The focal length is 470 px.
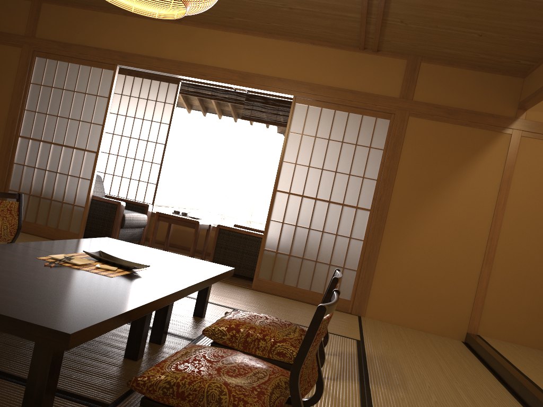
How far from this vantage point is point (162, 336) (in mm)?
2472

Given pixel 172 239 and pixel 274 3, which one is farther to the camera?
pixel 172 239

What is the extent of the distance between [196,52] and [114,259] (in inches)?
114

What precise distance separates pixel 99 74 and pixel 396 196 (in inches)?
243

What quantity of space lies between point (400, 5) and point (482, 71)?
4.26 feet

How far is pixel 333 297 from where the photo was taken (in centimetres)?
198

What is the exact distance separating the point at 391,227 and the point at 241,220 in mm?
6925

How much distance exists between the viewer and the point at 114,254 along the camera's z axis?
2844 mm

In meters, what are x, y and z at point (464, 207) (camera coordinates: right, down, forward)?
(1.77, -0.05, 4.32)

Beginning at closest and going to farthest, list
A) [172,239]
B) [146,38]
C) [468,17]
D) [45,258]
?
[45,258] → [468,17] → [146,38] → [172,239]

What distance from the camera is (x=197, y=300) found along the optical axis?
318 cm

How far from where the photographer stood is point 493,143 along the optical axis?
169 inches

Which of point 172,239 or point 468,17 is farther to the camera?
point 172,239

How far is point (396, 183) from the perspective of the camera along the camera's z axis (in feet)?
14.5

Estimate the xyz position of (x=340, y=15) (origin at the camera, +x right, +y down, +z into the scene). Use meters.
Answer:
(0.57, -1.63, 3.89)

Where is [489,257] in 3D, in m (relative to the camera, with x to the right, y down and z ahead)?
(1.97, 0.41, 4.26)

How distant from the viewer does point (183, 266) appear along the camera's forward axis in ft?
9.65

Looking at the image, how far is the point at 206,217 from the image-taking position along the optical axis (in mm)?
9362

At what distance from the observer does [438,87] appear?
437 centimetres

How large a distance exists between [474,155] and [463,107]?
45cm

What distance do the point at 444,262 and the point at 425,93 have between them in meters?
1.58

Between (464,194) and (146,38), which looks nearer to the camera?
(464,194)

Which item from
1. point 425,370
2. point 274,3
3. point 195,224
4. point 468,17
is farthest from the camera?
point 195,224
